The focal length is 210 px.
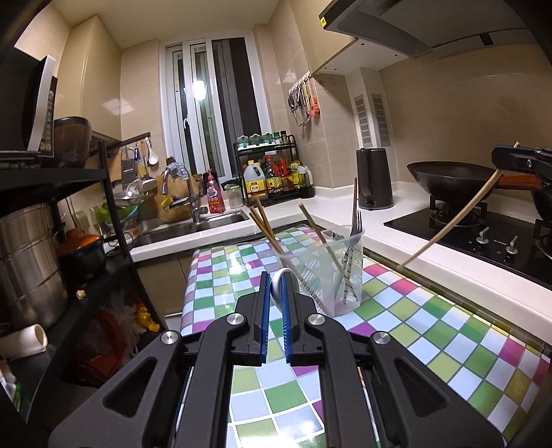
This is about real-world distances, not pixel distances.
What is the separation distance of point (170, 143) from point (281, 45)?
107.0cm

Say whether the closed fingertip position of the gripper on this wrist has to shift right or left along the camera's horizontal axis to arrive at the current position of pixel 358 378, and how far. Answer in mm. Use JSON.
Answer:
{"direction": "right", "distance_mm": 25}

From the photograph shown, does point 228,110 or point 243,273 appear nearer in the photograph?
point 243,273

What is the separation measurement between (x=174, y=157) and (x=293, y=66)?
40.54 inches

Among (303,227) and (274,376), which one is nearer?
(274,376)

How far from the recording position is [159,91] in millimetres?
1114

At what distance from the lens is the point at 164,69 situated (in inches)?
44.50

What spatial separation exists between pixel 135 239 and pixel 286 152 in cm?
113.5

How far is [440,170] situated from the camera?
0.603 metres

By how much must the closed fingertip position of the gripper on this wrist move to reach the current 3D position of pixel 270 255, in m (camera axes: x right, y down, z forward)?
(-0.018, 0.063, 0.538)

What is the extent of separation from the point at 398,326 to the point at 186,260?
81.0cm

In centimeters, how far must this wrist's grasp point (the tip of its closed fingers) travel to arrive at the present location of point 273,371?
22.4

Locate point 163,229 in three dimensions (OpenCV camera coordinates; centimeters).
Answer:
(-71.3, 3.2, 121.1)

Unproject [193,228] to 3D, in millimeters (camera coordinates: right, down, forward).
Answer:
(-481, 23, 1167)

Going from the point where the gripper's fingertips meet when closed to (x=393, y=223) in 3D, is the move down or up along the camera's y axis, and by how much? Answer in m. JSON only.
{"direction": "up", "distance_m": 0.036}

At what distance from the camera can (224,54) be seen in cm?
124.0

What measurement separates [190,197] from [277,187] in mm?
536

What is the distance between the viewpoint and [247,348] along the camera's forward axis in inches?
2.64

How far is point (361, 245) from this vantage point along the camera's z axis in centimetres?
34.2

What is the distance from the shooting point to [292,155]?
1424 millimetres

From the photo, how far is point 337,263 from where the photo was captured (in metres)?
0.335

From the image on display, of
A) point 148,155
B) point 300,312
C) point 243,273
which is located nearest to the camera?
point 300,312

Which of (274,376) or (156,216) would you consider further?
(156,216)

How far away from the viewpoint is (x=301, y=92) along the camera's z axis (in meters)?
1.073

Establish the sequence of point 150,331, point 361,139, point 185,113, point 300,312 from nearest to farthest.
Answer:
point 300,312
point 150,331
point 361,139
point 185,113

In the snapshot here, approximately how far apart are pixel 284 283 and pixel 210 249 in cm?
74.5

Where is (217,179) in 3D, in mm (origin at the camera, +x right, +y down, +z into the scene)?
(-410, -316, 1417)
